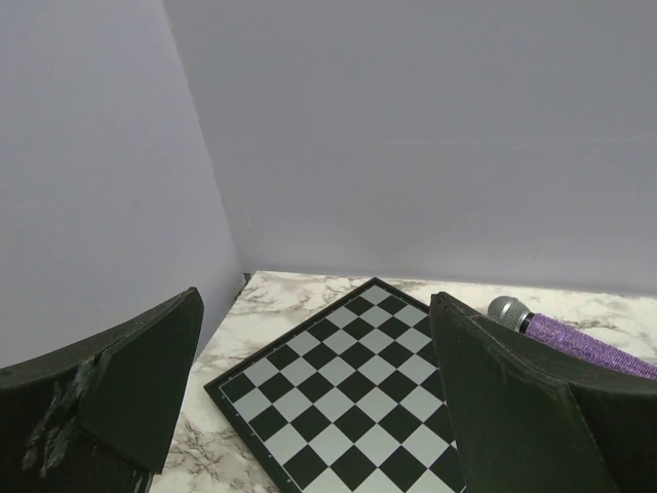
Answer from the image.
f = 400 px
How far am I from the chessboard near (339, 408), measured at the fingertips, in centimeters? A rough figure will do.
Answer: 36cm
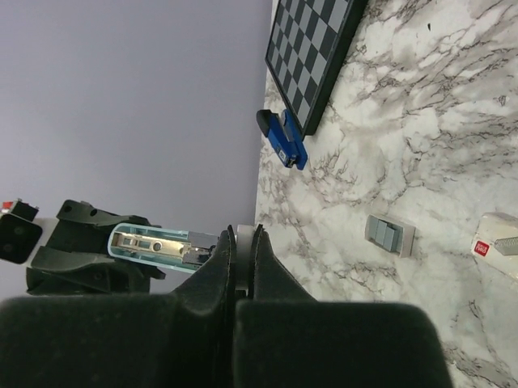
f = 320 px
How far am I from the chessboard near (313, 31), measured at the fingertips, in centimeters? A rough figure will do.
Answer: 43cm
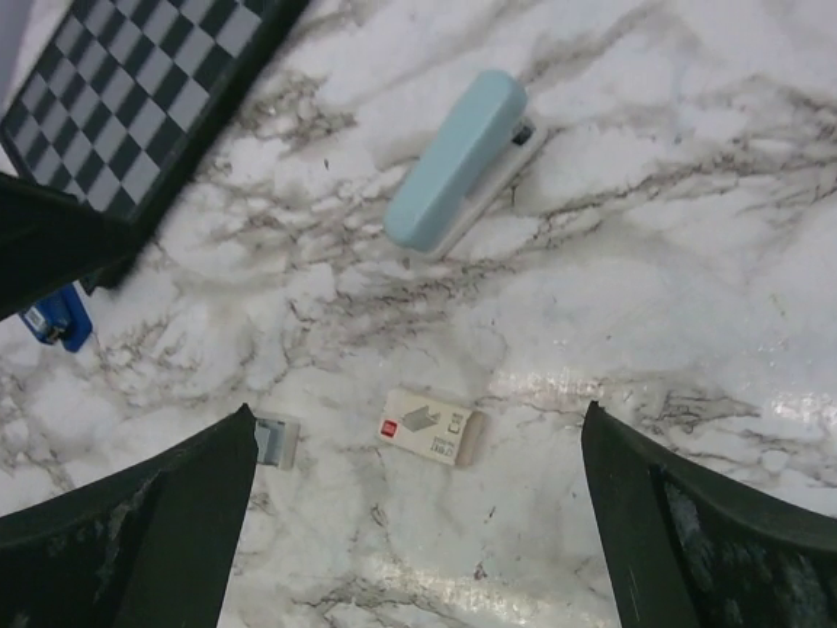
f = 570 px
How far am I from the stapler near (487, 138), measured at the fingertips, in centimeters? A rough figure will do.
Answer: 20cm
